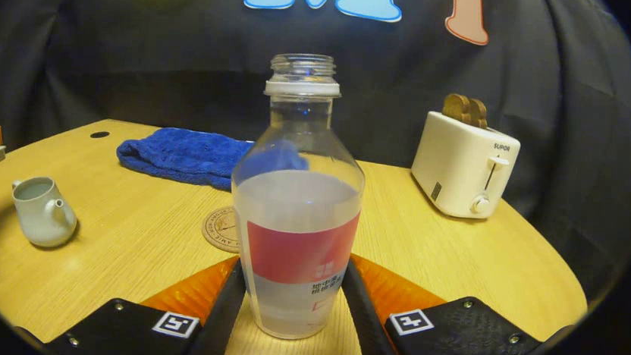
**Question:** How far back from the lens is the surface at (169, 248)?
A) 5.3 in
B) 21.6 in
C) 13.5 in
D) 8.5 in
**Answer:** D) 8.5 in

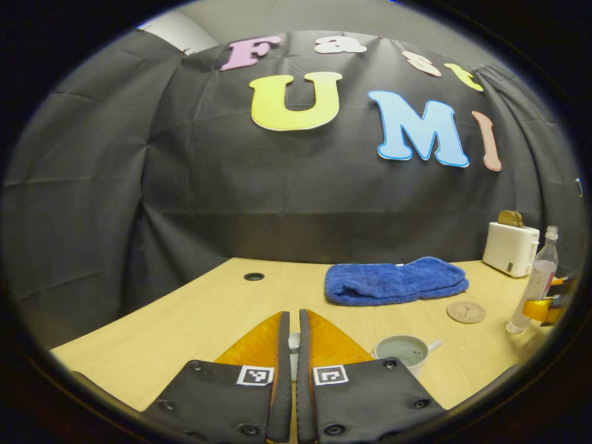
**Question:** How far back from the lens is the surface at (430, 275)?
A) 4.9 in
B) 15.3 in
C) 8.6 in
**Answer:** B) 15.3 in

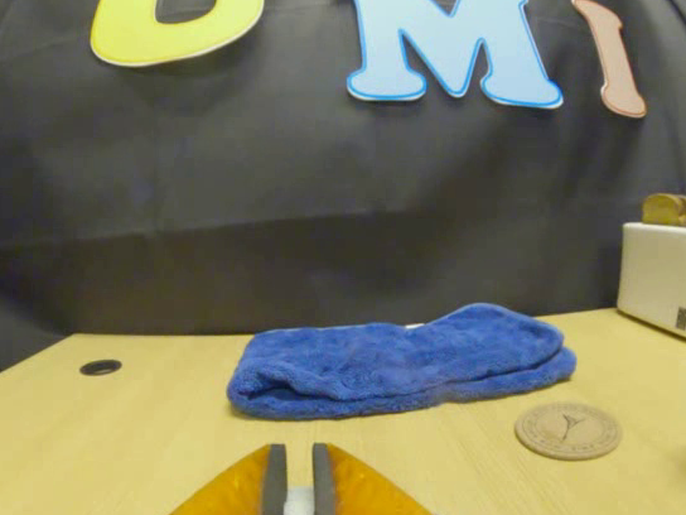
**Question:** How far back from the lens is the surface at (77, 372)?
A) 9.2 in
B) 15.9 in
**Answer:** B) 15.9 in

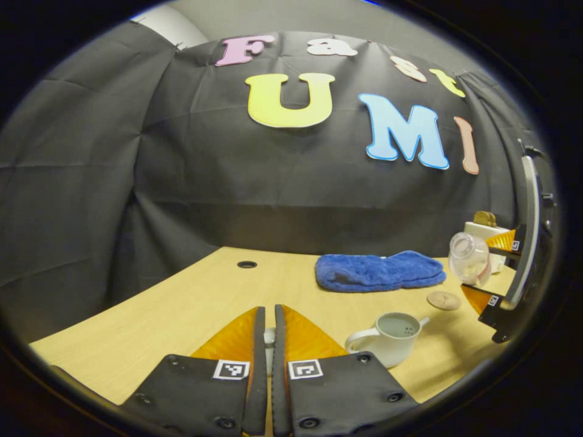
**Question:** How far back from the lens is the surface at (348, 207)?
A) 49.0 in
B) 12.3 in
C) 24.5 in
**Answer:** C) 24.5 in

